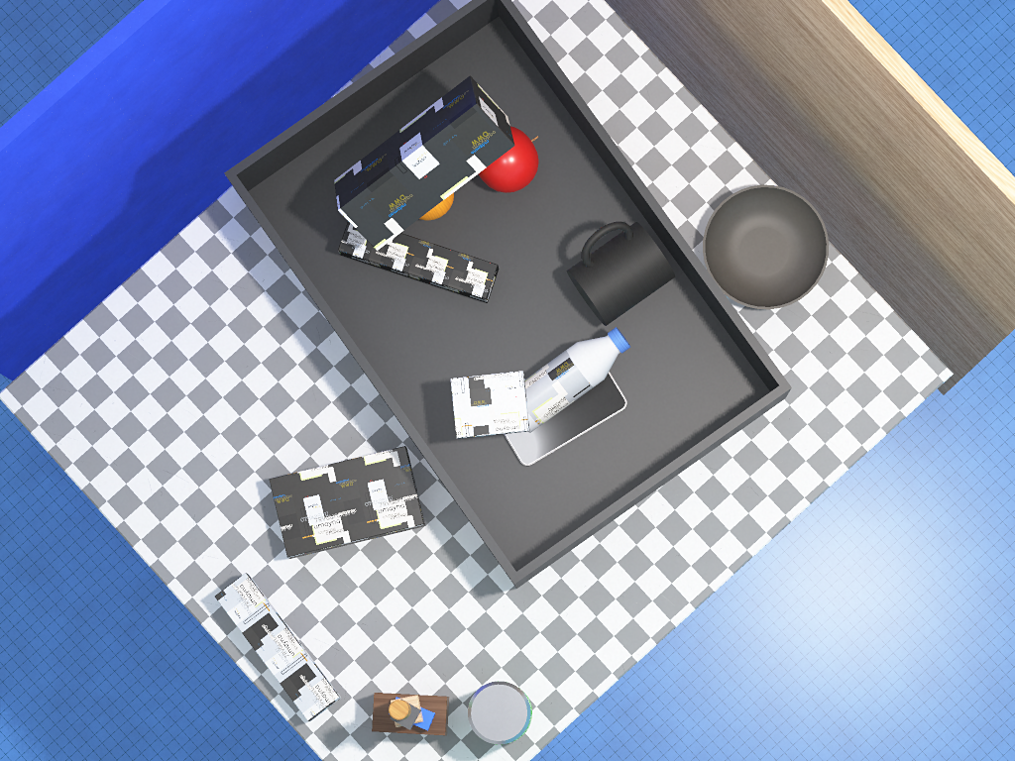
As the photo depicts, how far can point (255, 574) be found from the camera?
12.242 feet

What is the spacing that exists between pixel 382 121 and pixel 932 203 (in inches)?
27.60

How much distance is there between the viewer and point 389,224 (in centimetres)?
364.8

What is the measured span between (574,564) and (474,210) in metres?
0.45

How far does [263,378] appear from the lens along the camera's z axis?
3758 mm

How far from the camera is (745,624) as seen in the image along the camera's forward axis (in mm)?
4376

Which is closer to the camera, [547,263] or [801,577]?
[547,263]

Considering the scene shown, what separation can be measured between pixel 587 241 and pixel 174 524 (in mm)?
610

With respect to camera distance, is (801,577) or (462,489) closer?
(462,489)

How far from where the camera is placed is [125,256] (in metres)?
4.23

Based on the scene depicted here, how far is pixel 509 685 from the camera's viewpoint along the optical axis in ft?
11.81

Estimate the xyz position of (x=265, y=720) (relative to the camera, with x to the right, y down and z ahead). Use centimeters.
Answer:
(-34.5, 48.5, 437.9)

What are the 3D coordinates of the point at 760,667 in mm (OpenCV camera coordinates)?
(360, 408, 4369)

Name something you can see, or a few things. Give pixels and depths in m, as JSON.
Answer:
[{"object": "box", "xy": [278, 647], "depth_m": 3.683}, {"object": "mug", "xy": [620, 271], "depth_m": 3.675}]

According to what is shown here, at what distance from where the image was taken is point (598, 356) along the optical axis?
12.046 ft

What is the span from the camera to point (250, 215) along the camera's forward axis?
3.78m

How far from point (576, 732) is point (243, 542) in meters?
0.81
